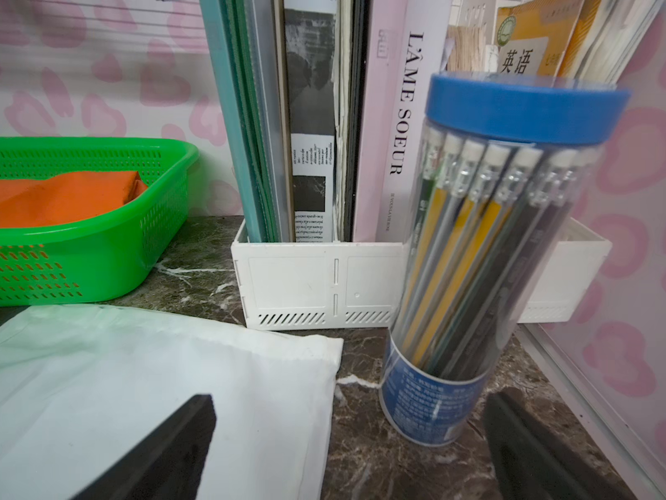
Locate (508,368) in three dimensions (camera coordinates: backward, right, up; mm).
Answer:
(-241, 157, -99)

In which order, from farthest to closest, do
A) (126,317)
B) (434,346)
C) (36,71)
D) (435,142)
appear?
(36,71) → (126,317) → (434,346) → (435,142)

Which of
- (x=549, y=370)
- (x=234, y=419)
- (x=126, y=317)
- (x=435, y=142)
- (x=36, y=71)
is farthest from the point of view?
(x=36, y=71)

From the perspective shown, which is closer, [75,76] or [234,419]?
[234,419]

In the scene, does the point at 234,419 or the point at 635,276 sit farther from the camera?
the point at 635,276

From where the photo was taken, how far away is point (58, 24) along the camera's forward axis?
36.3cm

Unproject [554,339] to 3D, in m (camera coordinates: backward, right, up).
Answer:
(-0.330, 0.273, -0.102)

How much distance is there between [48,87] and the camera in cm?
39.5

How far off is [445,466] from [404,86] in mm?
260

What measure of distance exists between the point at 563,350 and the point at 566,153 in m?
0.336

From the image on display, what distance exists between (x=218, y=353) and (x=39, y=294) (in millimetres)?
186

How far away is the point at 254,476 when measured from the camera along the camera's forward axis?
17.8 centimetres

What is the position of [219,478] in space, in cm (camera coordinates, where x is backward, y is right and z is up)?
(-17.8, -7.0, -13.3)

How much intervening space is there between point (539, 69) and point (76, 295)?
20.02 inches

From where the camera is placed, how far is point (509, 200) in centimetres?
9.8

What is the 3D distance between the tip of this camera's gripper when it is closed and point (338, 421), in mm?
130

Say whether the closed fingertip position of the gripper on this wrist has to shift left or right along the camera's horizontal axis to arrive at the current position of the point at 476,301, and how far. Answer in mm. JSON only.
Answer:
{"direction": "right", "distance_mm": 61}

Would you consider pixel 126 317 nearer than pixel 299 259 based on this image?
No

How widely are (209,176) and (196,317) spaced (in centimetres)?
26.8

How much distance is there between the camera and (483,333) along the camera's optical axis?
135mm

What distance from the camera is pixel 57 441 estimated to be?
0.644 feet

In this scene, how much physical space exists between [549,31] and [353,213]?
0.878 ft

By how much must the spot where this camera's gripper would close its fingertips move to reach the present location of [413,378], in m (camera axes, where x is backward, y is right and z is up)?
(-0.068, 0.043, -0.020)

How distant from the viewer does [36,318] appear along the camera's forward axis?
277 millimetres

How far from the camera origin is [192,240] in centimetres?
39.8

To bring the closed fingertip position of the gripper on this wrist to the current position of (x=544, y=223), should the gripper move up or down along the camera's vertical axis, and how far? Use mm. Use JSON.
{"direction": "up", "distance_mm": 60}

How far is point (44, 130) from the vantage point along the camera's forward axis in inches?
16.47
